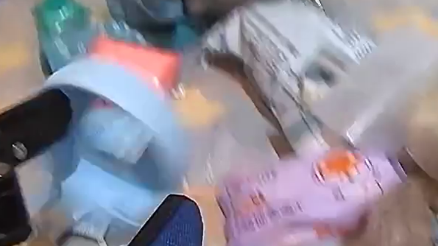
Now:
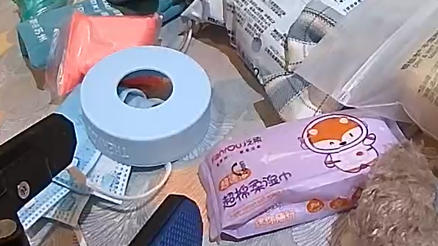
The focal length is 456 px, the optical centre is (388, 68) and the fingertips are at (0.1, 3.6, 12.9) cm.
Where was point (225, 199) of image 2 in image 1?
[243, 224]
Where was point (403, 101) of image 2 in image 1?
[406, 143]
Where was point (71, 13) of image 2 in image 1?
[95, 36]
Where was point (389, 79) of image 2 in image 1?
[394, 123]
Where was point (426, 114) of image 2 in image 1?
[426, 155]
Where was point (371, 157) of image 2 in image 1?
[375, 192]
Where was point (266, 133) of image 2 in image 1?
[280, 166]
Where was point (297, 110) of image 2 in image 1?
[309, 145]
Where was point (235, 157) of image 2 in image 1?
[252, 186]
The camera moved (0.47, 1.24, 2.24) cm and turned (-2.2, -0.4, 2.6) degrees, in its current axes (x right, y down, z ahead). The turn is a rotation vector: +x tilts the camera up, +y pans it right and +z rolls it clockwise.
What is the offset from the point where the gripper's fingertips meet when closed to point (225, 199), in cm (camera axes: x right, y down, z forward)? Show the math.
Match in image 1: (243, 224)
Lens distortion: significant, but it mostly cancels in the depth
Without the rotation = (243, 224) rotated by (2.2, 0.4, -2.6) degrees = (255, 211)
Disparity in x = 255 - 225 = 30 px
Pixels from centre = 255 - 388 = -133 px
Depth = (focal length * move right - pixels from centre * move ahead) / disparity = (456 * 0.47 - (-133) * 2.24) / 30 = (214.32 - (-297.92)) / 30 = 512.24 / 30 = 17.1 cm
Right of the camera ~ -6.6 cm
Down from the camera ~ 5.3 cm
Offset = (right, down, depth) - fingertips = (-6.6, 5.3, 17.1) - (0.1, 3.6, 12.9) = (-6.7, 1.7, 4.2) cm
Would closing now pinch that exact spot? no
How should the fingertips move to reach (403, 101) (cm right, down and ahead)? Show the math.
Match in image 1: (406, 143)
Lens distortion: small
Without the rotation = (406, 143) rotated by (2.2, 0.4, -2.6) degrees = (412, 124)
Disparity in y = 124 - 101 = 23 px
Pixels from centre = 124 - 68 = 56 px
Depth = (focal length * move down - pixels from centre * move ahead) / disparity = (456 * 1.24 - 56 * 2.24) / 23 = (565.44 - 125.44) / 23 = 440 / 23 = 19.1 cm
Right of the camera = (x - centre x) * depth / focal length = (403 - 388) * 19.1 / 456 = 0.6 cm
Down from the camera = (y - centre y) * depth / focal length = (101 - 68) * 19.1 / 456 = 1.4 cm
Offset = (right, down, depth) - fingertips = (0.6, 1.4, 19.1) - (0.1, 3.6, 12.9) = (0.5, -2.2, 6.2) cm
Would closing now pinch that exact spot? no
